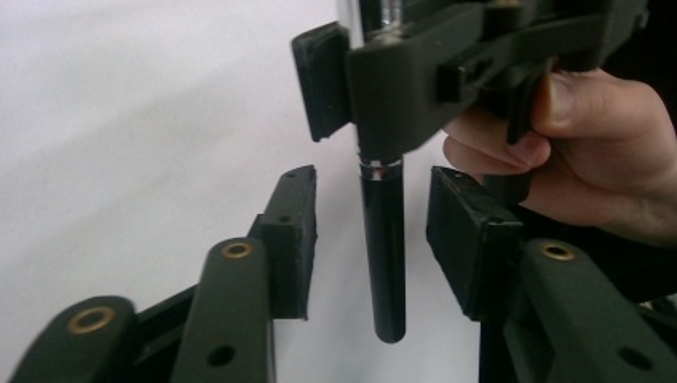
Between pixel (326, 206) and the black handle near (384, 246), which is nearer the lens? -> The black handle near (384, 246).
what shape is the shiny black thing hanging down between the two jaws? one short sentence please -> it's a long, thin rod with a rounded end.
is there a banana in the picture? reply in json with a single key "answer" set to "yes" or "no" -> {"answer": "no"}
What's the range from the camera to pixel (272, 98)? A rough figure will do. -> 0.25 m.
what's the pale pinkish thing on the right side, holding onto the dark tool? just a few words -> a person's hand
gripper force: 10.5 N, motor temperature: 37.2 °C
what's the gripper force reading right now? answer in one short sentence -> the gripper force is reading 10.5 N.
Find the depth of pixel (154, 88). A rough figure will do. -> 0.19 m.
